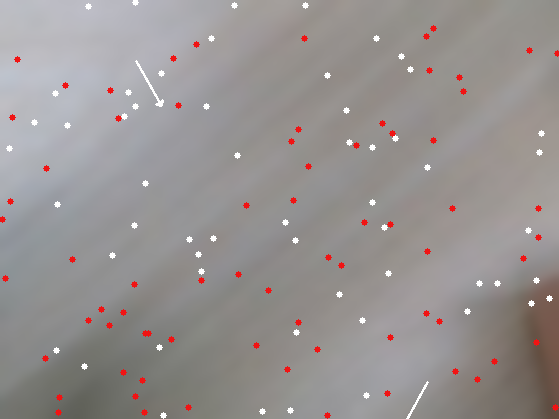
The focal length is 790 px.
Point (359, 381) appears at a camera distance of 0.115 metres.
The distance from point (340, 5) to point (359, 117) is 0.020 metres.
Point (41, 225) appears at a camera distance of 0.119 metres.
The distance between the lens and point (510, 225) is 0.122 metres.
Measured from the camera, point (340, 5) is 0.131 metres away.
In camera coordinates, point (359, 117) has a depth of 0.126 metres.
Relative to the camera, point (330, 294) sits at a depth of 0.118 metres.
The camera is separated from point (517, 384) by 0.115 metres.
